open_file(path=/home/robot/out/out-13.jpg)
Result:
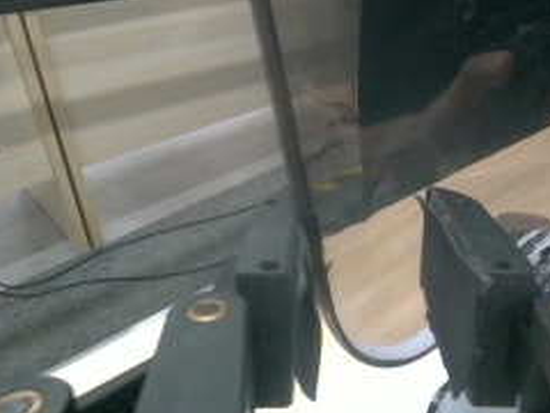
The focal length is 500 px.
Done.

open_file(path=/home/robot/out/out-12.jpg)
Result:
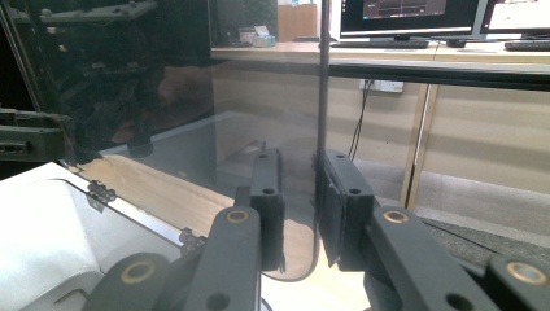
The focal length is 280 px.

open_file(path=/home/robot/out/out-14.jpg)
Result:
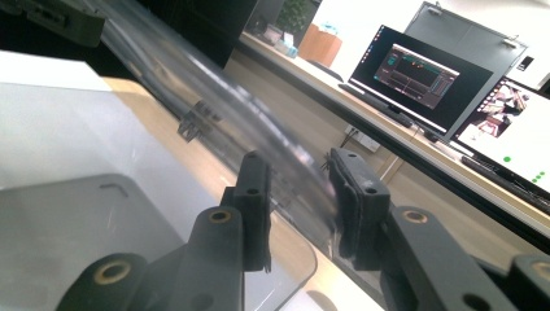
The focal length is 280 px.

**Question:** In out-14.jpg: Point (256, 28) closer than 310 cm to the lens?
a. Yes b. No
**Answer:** a.

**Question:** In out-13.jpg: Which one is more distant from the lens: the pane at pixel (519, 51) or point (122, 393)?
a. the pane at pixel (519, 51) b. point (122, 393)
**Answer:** a.

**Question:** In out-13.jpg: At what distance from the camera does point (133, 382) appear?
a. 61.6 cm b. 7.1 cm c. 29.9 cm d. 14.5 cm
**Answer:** b.

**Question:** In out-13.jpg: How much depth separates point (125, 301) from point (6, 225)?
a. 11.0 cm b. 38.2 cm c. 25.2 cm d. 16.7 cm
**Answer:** c.

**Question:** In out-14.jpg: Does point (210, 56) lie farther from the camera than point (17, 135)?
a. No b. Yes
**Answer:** b.

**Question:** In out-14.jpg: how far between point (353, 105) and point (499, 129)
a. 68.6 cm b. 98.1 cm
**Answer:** a.

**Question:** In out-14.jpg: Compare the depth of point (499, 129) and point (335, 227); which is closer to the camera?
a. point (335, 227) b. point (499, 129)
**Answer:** a.

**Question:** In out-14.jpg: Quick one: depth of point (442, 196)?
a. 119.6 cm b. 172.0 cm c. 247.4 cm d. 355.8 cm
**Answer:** a.

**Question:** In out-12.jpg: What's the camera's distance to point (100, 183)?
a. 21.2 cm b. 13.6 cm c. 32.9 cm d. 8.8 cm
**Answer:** a.

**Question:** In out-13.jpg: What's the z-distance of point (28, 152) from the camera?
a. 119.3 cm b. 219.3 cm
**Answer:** a.

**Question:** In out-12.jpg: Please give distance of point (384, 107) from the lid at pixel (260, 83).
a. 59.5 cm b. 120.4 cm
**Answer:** b.

